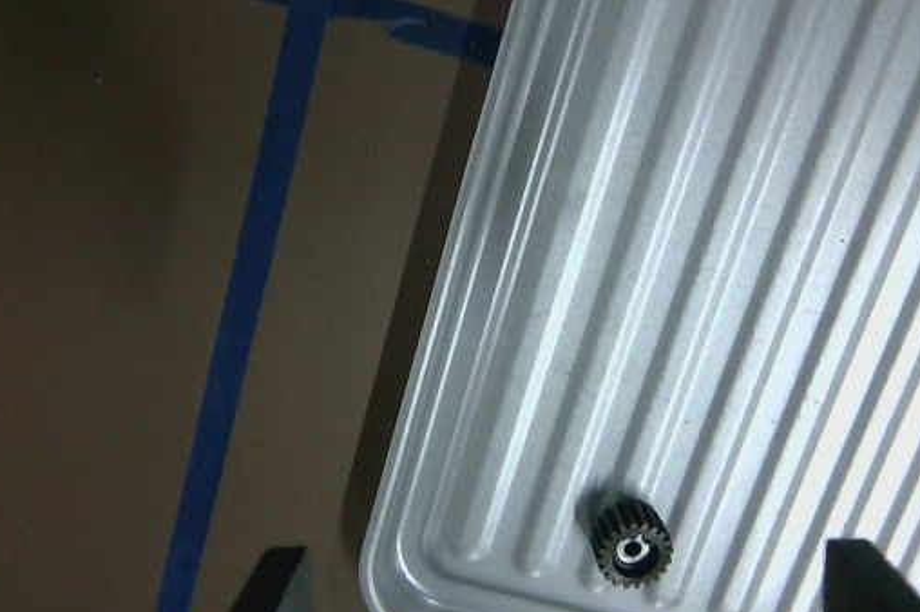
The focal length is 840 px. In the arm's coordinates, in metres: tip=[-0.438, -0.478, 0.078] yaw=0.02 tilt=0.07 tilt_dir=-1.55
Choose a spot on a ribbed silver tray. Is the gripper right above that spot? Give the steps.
Ribbed silver tray: at (756, 290)
Going straight down, the gripper lands at: (542, 411)
Offset right in the image ≈ 0.059 m
Offset up in the image ≈ 0.034 m
Image right, in the arm's axes = (cos(yaw), sin(yaw)) = (cos(0.02), sin(0.02)) = (1.000, 0.020)
Image up, in the arm's axes = (-sin(yaw), cos(yaw)) = (-0.020, 1.000)
Move = offset right · image right + offset up · image up = 0.059 · (1.000, 0.020) + 0.034 · (-0.020, 1.000) = (0.058, 0.035) m
Target = tip + move = (-0.438, -0.478) + (0.058, 0.035) = (-0.380, -0.443) m
Distance to move = √(0.058² + 0.035²) = 0.068 m
Lined up (within 0.02 m)? 0.068 ≥ 0.02, so no
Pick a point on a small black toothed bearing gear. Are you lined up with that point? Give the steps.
Small black toothed bearing gear: at (631, 538)
Going straight down, the gripper lands at: (542, 411)
Offset right in the image ≈ 0.024 m
Offset up in the image ≈ -0.035 m
Image right, in the arm's axes = (cos(yaw), sin(yaw)) = (cos(0.02), sin(0.02)) = (1.000, 0.020)
Image up, in the arm's axes = (-sin(yaw), cos(yaw)) = (-0.020, 1.000)
Move = offset right · image right + offset up · image up = 0.024 · (1.000, 0.020) + (-0.035) · (-0.020, 1.000) = (0.025, -0.035) m
Target = tip + move = (-0.438, -0.478) + (0.025, -0.035) = (-0.413, -0.513) m
Distance to move = √(0.025² + (-0.035)²) = 0.043 m
Lined up (within 0.02 m)? 0.043 ≥ 0.02, so no
